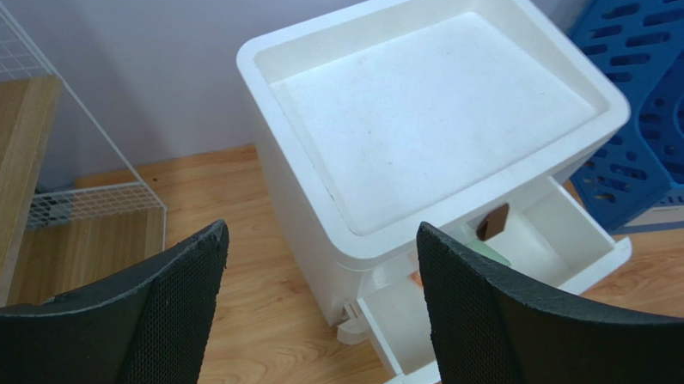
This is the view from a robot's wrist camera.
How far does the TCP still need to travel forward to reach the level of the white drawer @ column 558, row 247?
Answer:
Still 0.120 m.
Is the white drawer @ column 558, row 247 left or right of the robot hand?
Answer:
Going by the photo, right.
